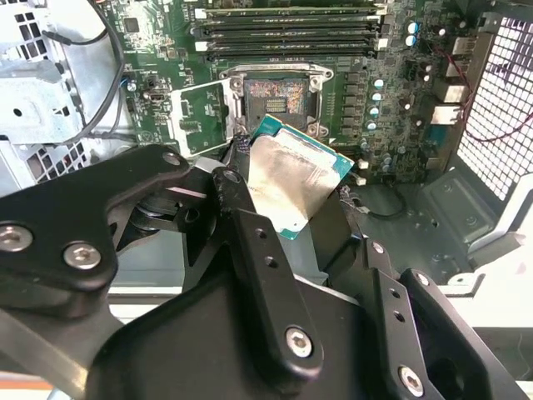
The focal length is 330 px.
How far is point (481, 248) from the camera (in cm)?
23.6
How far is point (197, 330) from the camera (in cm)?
6.2
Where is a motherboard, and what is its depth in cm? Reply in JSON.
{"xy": [352, 72], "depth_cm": 29.3}
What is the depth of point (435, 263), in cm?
26.5
